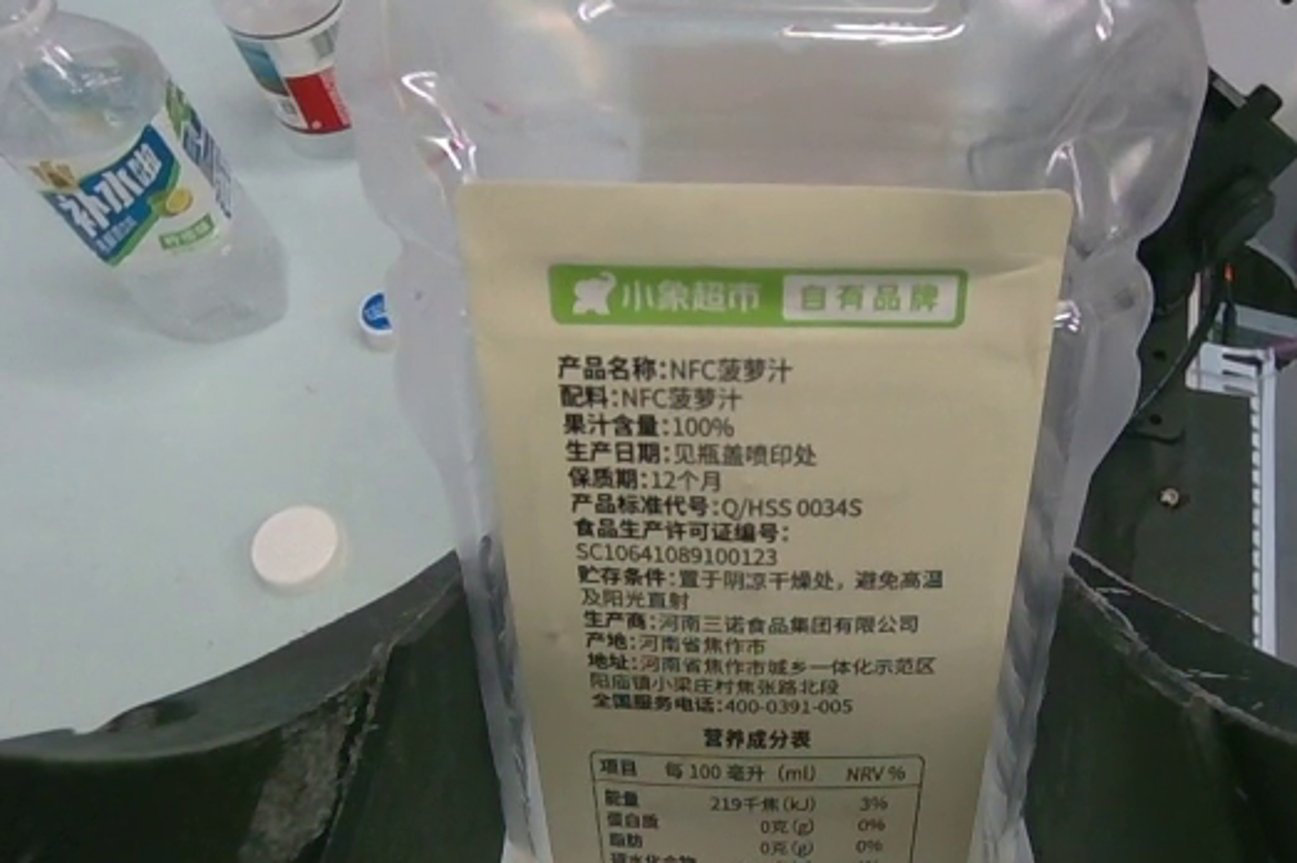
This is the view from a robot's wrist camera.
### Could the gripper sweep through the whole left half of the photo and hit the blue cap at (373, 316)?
yes

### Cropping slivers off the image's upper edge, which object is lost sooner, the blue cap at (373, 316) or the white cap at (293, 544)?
the blue cap

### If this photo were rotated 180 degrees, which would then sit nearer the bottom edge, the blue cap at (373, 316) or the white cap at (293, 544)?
the blue cap

